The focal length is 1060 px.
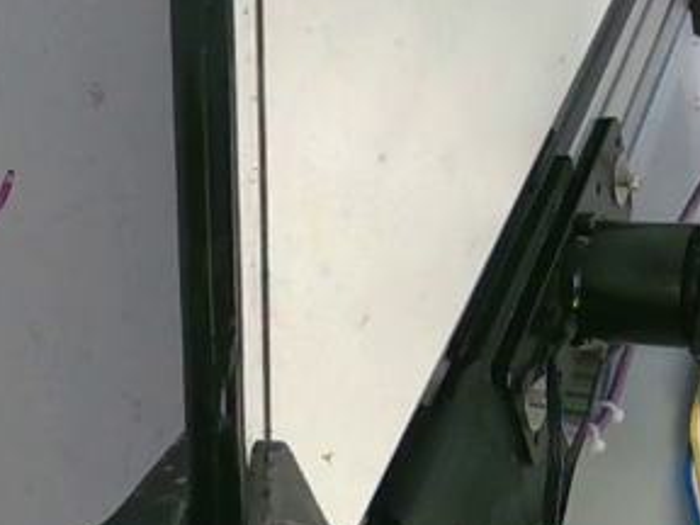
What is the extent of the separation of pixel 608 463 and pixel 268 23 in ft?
1.425

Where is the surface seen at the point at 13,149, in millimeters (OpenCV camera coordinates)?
(-75, -25, 230)

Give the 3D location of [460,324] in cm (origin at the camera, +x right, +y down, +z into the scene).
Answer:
(4.7, 2.7, 45.9)

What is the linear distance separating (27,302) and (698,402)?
0.700 m

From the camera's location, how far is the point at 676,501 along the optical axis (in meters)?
0.824

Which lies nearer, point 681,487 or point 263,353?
point 263,353

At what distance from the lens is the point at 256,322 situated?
0.316m

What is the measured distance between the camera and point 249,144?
30.9 centimetres

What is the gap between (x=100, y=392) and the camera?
256mm

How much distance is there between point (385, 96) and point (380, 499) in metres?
0.150

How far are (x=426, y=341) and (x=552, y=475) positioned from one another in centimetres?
16.2

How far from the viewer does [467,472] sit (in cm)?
45.4

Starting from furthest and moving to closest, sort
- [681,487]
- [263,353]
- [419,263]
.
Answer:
[681,487] > [419,263] > [263,353]

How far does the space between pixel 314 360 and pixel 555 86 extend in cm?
25.2

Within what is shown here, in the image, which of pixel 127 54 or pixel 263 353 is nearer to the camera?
pixel 127 54

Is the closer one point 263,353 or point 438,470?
point 263,353

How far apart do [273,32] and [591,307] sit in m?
0.274

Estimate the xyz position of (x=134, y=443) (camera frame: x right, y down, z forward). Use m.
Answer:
(-0.056, 0.047, 0.268)

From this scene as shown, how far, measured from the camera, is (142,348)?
0.884ft

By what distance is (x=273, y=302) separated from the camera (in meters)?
0.322

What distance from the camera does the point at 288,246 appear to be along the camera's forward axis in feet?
1.078

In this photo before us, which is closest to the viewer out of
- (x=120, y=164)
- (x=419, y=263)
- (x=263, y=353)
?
(x=120, y=164)

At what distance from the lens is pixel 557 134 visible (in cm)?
54.1
